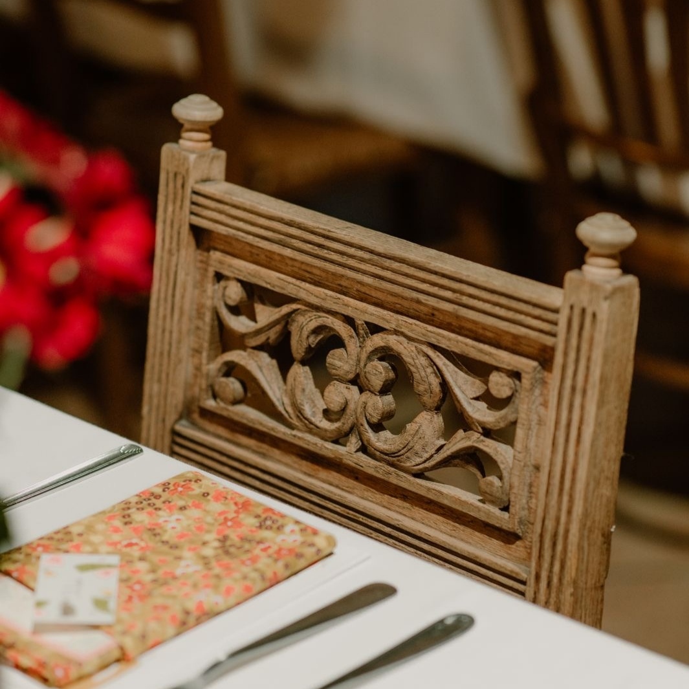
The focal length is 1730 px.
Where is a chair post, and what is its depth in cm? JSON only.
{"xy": [586, 423], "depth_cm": 137.6}
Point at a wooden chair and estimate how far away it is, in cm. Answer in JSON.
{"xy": [390, 377], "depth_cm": 153.1}
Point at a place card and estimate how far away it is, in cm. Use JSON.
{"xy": [76, 590], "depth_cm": 129.0}
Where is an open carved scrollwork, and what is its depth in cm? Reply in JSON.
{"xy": [365, 387], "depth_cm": 155.7}
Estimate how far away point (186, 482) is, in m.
1.462
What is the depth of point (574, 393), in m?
1.386
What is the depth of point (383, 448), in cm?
155.2
